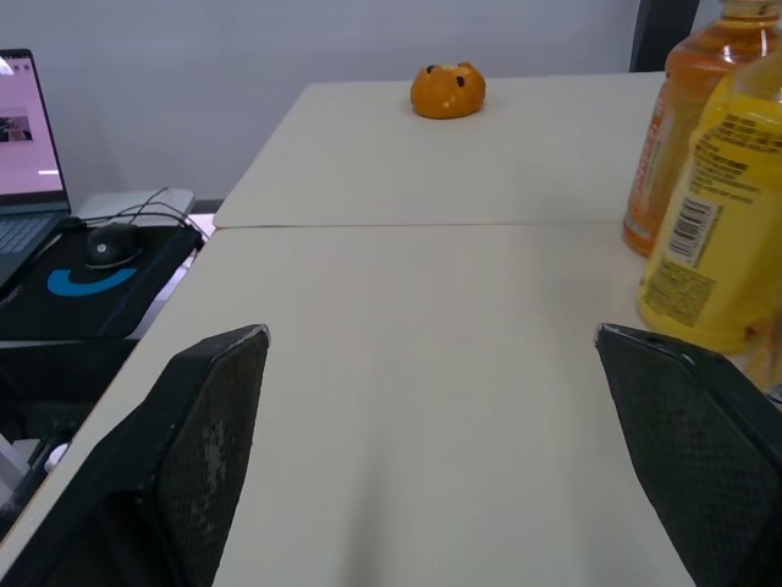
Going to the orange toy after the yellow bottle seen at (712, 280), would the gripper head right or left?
Left

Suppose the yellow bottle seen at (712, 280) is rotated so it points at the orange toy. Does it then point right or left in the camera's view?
Left

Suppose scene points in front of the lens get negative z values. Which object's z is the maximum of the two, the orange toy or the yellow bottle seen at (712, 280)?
The yellow bottle

